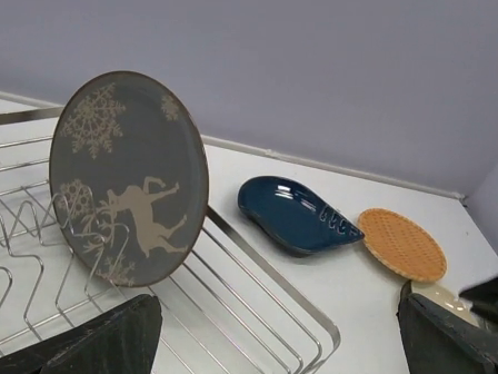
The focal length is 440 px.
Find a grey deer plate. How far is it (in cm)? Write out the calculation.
Pixel: (127, 158)
Opposite edges: (114, 73), (144, 286)
Size in pixels = √((144 - 114)² + (286 - 73)²) = 215 px
Real size ≈ 20.9 cm
Distance = focal length × real size / size in pixels = 440 × 20.9 / 215 = 42.8 cm
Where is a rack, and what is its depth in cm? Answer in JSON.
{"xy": [245, 341], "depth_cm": 50.1}
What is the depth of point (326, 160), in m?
0.902
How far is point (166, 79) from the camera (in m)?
0.690
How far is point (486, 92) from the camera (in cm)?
87.1
